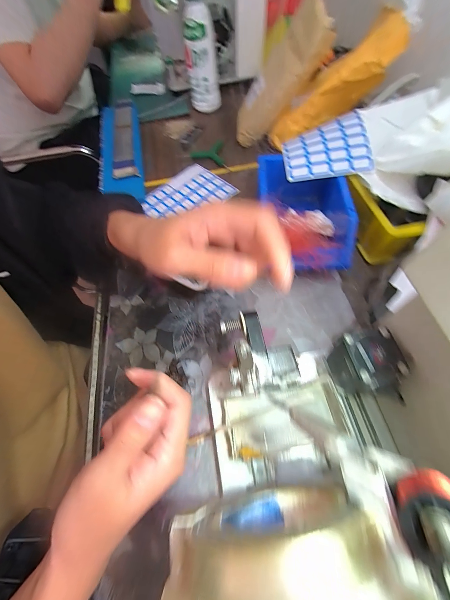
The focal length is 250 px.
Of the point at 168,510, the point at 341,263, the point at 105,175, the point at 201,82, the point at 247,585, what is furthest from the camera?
the point at 201,82

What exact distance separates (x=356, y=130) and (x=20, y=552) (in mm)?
607

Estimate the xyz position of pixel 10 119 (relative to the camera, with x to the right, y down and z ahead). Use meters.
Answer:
(-0.534, -0.452, 0.616)

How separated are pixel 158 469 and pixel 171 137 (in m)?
0.62

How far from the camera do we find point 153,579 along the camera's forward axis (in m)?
0.23

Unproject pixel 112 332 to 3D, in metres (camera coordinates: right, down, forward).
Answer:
(-0.155, 0.045, 0.347)

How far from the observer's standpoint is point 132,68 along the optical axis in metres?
0.78

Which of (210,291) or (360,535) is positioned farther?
(210,291)

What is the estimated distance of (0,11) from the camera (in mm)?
430

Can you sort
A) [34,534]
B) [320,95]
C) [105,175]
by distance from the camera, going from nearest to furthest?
[34,534]
[320,95]
[105,175]

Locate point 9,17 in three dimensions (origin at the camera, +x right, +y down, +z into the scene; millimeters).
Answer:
(-387, -508, 438)

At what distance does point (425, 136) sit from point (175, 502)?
507 millimetres

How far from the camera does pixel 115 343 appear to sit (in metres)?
0.34

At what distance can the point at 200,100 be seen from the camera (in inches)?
22.87

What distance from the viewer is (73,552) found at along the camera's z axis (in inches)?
6.09

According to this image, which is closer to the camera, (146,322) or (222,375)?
(222,375)

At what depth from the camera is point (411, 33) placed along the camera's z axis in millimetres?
361

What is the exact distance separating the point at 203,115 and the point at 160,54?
32.3 centimetres

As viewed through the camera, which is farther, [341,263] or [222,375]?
[341,263]

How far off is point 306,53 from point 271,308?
1.360ft

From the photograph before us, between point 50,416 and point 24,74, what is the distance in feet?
2.12

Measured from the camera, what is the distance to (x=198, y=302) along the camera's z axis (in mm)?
362

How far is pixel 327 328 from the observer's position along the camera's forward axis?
330 mm
